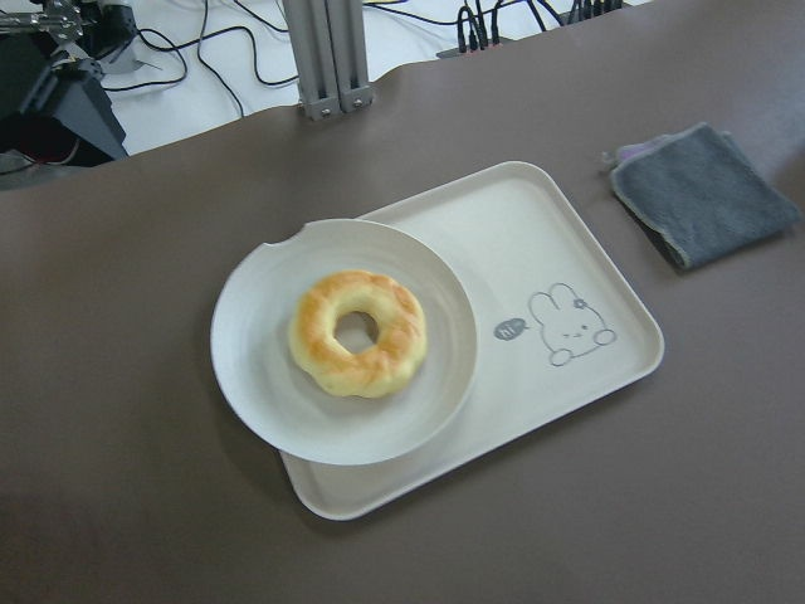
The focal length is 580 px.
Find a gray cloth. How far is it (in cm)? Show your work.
Location: (688, 183)
Endpoints: (654, 139), (743, 244)
Size in the image = √((743 − 654)² + (244 − 139)²) = 138 px
Actual size ≈ 12.2 cm
Depth = focal length × actual size / size in the image = 580 × 12.2 / 138 = 51.3 cm
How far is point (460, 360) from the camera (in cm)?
43.8
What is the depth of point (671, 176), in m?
0.52
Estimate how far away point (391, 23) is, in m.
0.77
